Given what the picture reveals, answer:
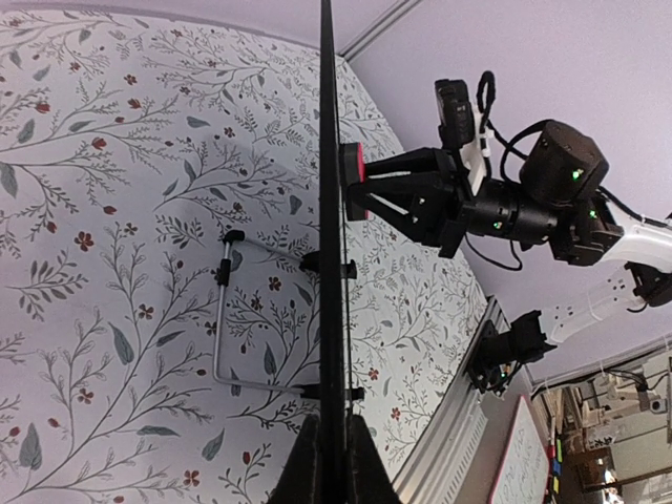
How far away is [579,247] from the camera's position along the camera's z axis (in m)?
0.298

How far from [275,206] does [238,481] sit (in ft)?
0.993

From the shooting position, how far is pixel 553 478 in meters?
0.684

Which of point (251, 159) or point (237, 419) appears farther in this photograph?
point (251, 159)

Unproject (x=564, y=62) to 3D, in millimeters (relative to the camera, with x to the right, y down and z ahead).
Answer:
(498, -397, 588)

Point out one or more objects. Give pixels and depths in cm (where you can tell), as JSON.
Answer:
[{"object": "whiteboard", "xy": [333, 242], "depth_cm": 10.0}, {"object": "wire stand", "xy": [218, 348]}]

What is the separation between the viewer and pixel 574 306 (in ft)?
1.662

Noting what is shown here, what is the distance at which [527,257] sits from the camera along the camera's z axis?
2.514 feet

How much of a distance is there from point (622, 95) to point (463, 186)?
61.1cm

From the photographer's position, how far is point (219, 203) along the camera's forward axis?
0.369 meters

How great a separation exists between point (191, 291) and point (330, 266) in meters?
0.245

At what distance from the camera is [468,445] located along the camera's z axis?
49.8 centimetres

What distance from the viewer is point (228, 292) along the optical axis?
33.1 centimetres

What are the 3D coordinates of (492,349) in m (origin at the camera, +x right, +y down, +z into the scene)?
(0.309, 0.196, 0.626)

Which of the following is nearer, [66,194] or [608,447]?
[66,194]

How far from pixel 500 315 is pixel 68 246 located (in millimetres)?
877

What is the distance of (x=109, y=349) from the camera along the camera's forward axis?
9.03 inches

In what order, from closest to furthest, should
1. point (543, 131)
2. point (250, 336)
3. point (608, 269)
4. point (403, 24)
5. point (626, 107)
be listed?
1. point (543, 131)
2. point (250, 336)
3. point (626, 107)
4. point (608, 269)
5. point (403, 24)
